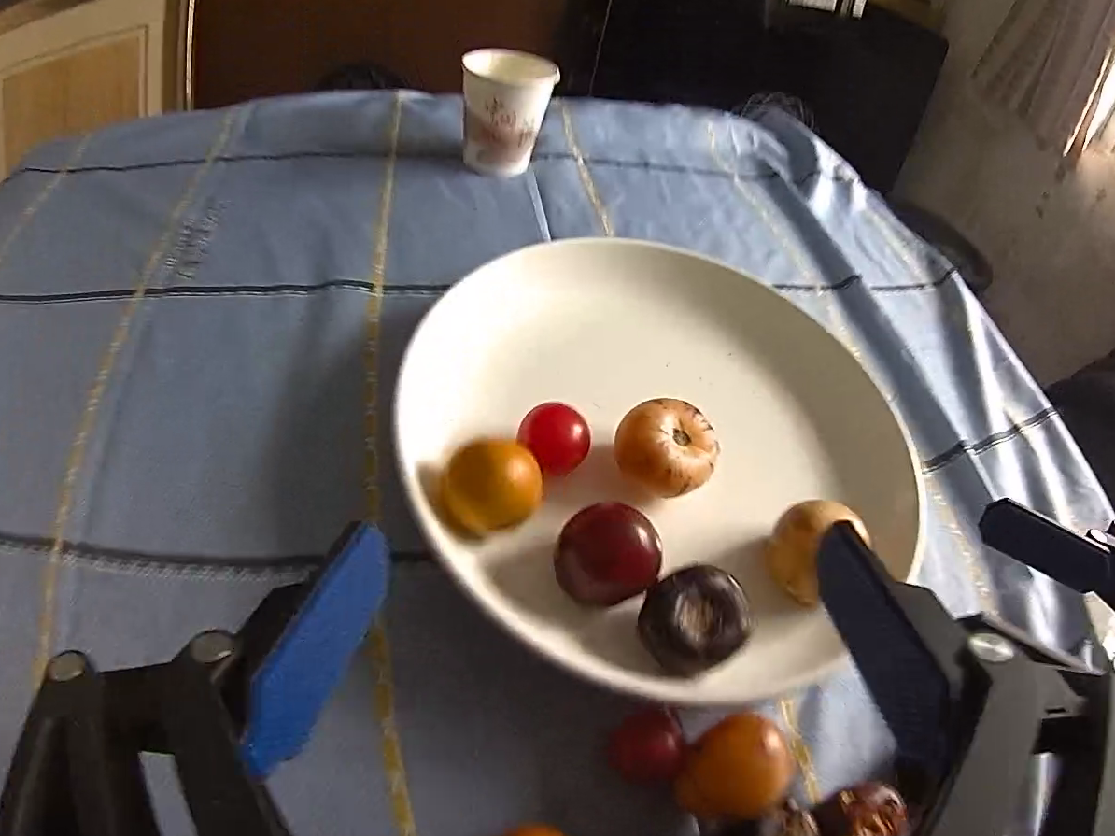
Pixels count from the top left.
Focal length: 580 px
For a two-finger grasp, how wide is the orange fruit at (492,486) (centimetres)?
4.0 centimetres
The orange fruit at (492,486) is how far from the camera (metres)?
0.204 metres
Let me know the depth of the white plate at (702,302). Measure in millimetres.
339 millimetres
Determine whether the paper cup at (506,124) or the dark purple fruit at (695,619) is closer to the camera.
The dark purple fruit
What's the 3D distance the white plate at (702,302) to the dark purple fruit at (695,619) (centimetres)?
20.0 centimetres
